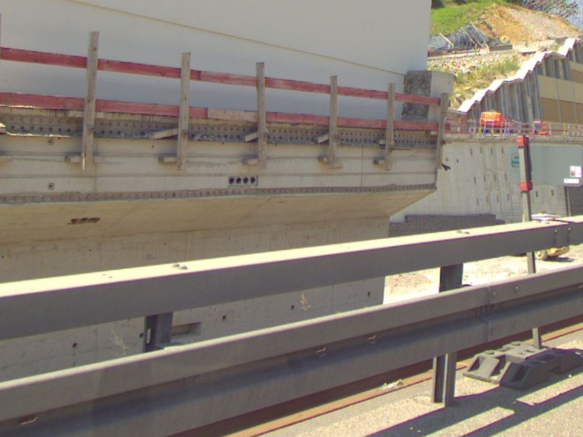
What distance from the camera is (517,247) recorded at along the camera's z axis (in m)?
51.3

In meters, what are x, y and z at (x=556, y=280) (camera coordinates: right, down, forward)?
(13.54, 2.99, 40.13)

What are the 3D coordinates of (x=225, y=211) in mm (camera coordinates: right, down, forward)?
(-1051, -121, 12146)

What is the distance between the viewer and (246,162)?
38.0ft

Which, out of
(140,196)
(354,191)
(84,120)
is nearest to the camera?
(84,120)

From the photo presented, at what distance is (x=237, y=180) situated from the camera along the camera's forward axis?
11620 mm

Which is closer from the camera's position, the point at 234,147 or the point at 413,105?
the point at 234,147

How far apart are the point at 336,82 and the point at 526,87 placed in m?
70.2

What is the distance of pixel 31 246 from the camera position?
34.5 ft

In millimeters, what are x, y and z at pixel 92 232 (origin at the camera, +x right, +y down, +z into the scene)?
(-2895, 200, 11031)

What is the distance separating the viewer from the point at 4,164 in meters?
8.97

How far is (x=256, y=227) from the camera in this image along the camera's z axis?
13461 millimetres

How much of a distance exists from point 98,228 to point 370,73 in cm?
621

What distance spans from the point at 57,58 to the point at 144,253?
3.66 meters

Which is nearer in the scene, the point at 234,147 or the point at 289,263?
the point at 234,147

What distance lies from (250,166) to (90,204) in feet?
9.05

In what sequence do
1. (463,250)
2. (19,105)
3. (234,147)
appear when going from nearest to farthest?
(19,105) < (234,147) < (463,250)

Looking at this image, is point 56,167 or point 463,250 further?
point 463,250

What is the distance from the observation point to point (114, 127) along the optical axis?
10009mm

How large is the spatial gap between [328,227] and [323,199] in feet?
4.86

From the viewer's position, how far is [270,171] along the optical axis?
1208 centimetres

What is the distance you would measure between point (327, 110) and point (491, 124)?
171 ft

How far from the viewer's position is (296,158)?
12.4m
